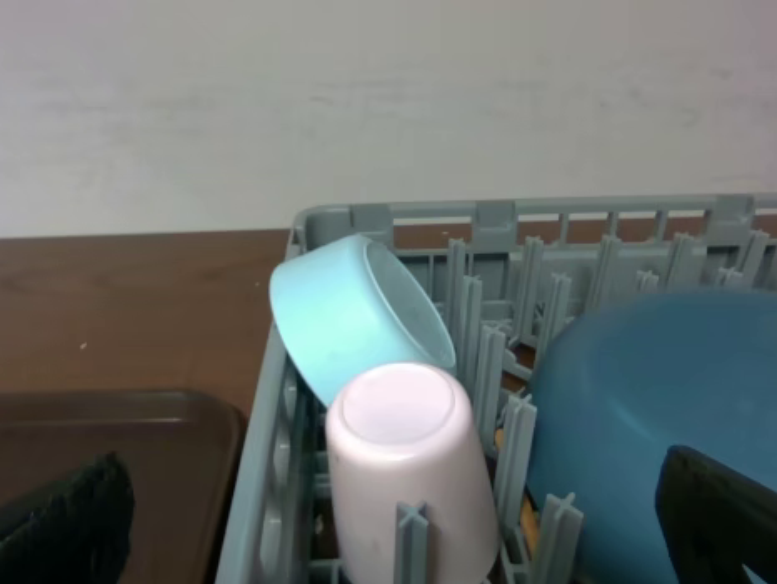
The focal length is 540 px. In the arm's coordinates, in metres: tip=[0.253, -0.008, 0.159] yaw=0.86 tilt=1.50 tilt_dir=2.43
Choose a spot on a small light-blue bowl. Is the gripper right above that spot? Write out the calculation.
Small light-blue bowl: pixel (359, 322)
Where the gripper would land: below the image
Gap right in the image ≈ -0.013 m
Gap up in the image ≈ 0.147 m
Image right, in the arm's axes = (cos(yaw), sin(yaw)) = (cos(0.86), sin(0.86)) = (0.652, 0.758)
Image up, in the arm's axes = (-sin(yaw), cos(yaw)) = (-0.758, 0.652)
Move = gap right · image right + gap up · image up = -0.013 · (0.652, 0.758) + 0.147 · (-0.758, 0.652) = (-0.120, 0.086) m
Goal = tip + move = (0.253, -0.008) + (-0.120, 0.086) = (0.133, 0.078) m
Length of the move = √((-0.120)² + 0.086²) = 0.148 m
Lined up (within 0.02 m)? 0.148 ≥ 0.02, so no
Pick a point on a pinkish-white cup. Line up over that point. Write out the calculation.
Pinkish-white cup: pixel (404, 443)
Where the gripper would land: below the image
Gap right in the image ≈ 0.005 m
Gap up in the image ≈ 0.080 m
Image right, in the arm's axes = (cos(yaw), sin(yaw)) = (cos(0.86), sin(0.86)) = (0.652, 0.758)
Image up, in the arm's axes = (-sin(yaw), cos(yaw)) = (-0.758, 0.652)
Move = gap right · image right + gap up · image up = 0.005 · (0.652, 0.758) + 0.080 · (-0.758, 0.652) = (-0.057, 0.056) m
Goal = tip + move = (0.253, -0.008) + (-0.057, 0.056) = (0.196, 0.048) m
Length of the move = √((-0.057)² + 0.056²) = 0.080 m
Lined up before the move (within 0.02 m)? 0.080 ≥ 0.02, so no
